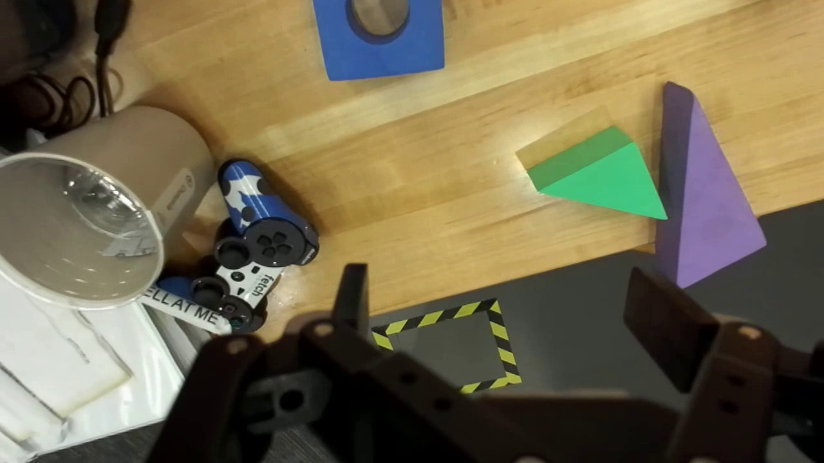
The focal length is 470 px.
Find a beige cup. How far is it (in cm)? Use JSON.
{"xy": [101, 195], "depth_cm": 32.0}
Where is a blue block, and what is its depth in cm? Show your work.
Pixel: (364, 55)
Endpoints: (320, 40), (442, 33)
Span in pixels = √((442 - 320)² + (40 - 33)²) = 122 px
Actual span ≈ 7.5 cm
Depth = focal length × actual span / span in pixels = 470 × 7.5 / 122 = 28.9 cm
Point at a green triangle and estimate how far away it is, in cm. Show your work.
Pixel: (596, 174)
Endpoints: (595, 204), (613, 127)
Span in pixels = √((613 - 595)² + (204 - 127)²) = 79 px
Actual span ≈ 5.9 cm
Depth = focal length × actual span / span in pixels = 470 × 5.9 / 79 = 35.1 cm
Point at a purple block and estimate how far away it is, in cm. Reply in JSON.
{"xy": [711, 233], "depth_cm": 35.6}
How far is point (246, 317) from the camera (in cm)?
39.6
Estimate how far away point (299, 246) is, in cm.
36.0
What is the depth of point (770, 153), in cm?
36.4
